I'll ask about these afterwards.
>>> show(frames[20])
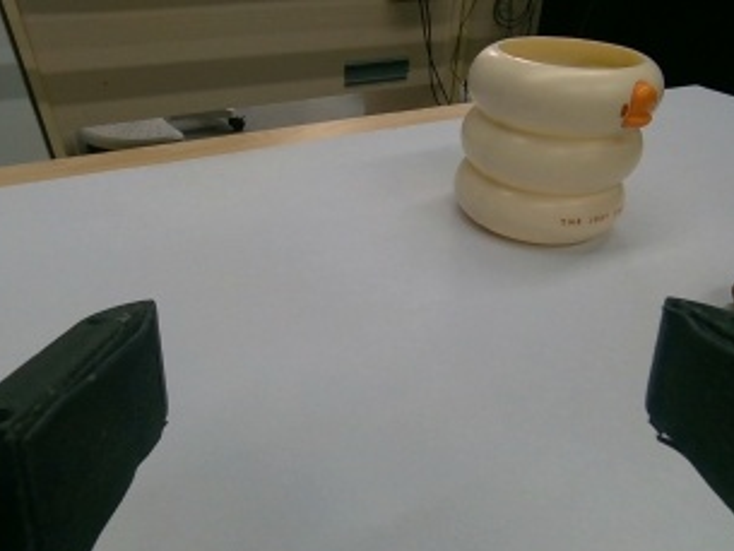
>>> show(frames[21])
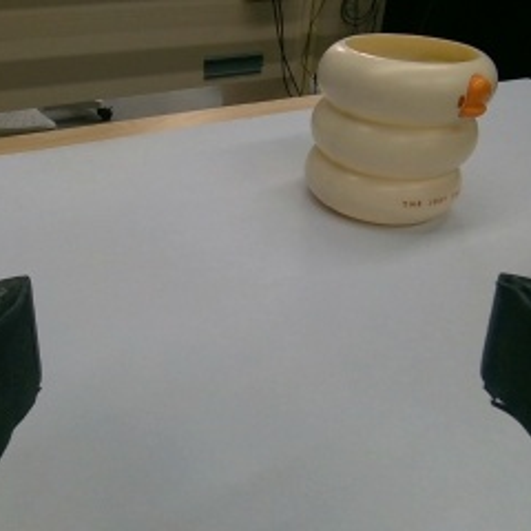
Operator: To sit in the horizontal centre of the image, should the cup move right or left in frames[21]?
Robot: left
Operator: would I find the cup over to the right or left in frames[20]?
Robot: right
